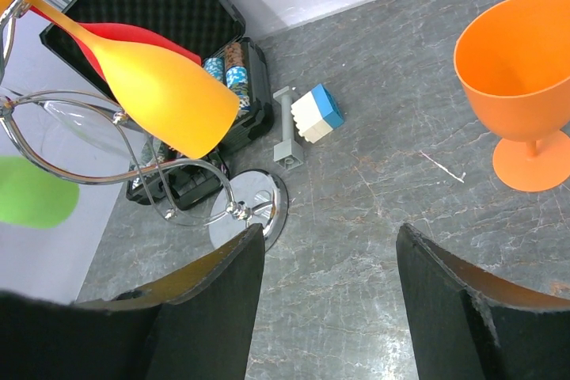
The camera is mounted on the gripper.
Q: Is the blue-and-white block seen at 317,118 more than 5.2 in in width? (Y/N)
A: N
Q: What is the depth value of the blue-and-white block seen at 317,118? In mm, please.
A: 484 mm
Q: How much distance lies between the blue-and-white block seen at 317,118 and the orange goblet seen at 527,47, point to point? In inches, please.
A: 11.1 in
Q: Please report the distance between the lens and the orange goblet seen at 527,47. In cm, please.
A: 25.8 cm
